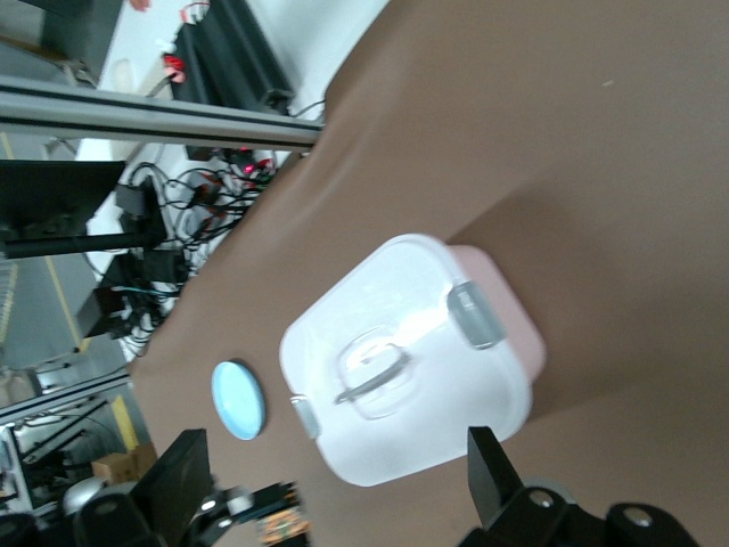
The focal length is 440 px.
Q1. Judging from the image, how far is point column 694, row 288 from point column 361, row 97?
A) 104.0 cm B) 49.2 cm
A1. B

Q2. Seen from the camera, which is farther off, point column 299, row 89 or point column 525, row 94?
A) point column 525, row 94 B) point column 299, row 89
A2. B

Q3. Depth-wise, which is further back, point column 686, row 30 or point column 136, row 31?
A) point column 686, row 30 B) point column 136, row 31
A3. B

